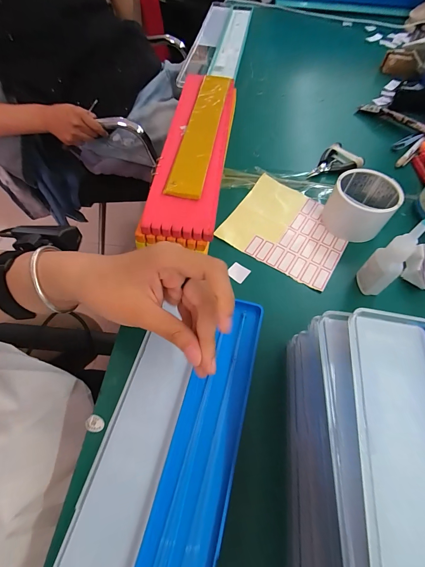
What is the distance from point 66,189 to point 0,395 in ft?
2.158

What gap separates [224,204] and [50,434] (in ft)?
1.102

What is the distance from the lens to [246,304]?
300mm

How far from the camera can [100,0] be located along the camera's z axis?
0.728m

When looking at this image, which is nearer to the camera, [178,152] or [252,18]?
[178,152]

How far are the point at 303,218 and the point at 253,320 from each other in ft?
0.555

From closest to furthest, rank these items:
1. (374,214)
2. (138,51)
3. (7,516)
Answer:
1. (7,516)
2. (374,214)
3. (138,51)

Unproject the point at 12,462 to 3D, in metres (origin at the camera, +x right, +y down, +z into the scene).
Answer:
(-0.189, 0.169, 0.268)

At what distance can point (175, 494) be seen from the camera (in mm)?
242

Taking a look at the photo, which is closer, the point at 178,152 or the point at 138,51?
the point at 178,152

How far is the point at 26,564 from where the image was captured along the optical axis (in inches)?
9.29

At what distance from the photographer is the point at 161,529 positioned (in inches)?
8.89

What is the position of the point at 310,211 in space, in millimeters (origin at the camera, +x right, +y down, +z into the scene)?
(134, -98, 386)

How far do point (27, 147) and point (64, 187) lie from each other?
0.133 metres

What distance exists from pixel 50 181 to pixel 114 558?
2.685 feet

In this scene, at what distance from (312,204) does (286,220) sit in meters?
0.051

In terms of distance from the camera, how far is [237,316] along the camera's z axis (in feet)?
0.989

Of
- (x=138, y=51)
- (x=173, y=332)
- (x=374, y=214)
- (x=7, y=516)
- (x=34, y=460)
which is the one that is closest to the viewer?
(x=173, y=332)

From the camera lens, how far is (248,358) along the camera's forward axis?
28.7cm

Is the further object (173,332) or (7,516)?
(7,516)

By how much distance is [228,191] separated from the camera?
1.328 ft

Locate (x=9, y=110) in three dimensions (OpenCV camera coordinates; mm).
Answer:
(-426, -363, 596)

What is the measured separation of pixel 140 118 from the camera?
686 millimetres
